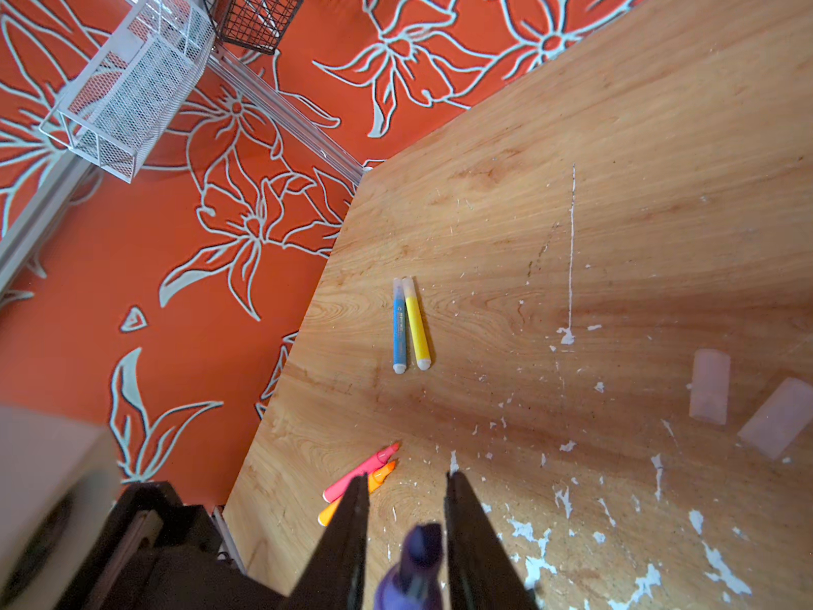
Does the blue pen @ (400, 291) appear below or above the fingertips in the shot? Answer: The blue pen @ (400, 291) appears above the fingertips in the shot.
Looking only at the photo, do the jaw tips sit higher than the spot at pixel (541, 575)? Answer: Yes.
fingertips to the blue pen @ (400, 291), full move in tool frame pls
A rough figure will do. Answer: The fingertips will meet the blue pen @ (400, 291) after a gripper-frame move of 1 centimeter left, 12 centimeters down and 36 centimeters forward.
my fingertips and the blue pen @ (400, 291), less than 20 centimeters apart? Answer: no
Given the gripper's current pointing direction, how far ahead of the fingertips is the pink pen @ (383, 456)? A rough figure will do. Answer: Projected onto the approach axis, the distance from the fingertips to the pink pen @ (383, 456) comes to 18 centimeters.
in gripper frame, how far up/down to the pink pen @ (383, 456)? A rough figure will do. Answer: The gripper's vertical error to the pink pen @ (383, 456), expressed in its own frame, is 21 centimeters down.
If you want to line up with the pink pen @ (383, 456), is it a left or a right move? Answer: The side of the gripper that the pink pen @ (383, 456) is on is the left.
